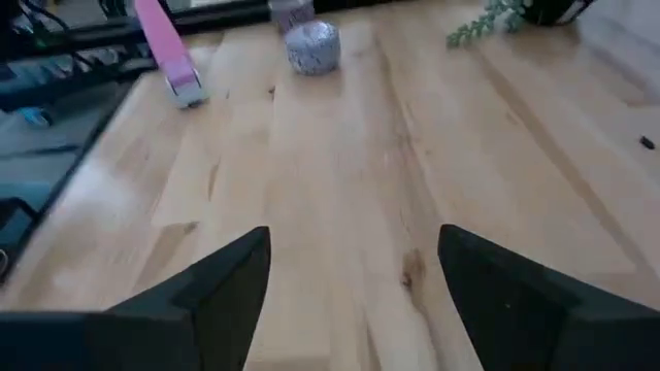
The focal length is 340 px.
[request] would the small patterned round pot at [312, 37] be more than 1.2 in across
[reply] yep
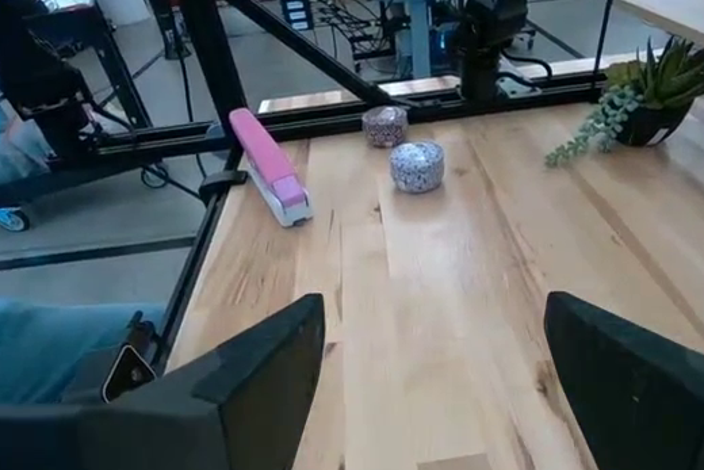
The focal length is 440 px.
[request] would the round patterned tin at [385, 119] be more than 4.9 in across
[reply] nope
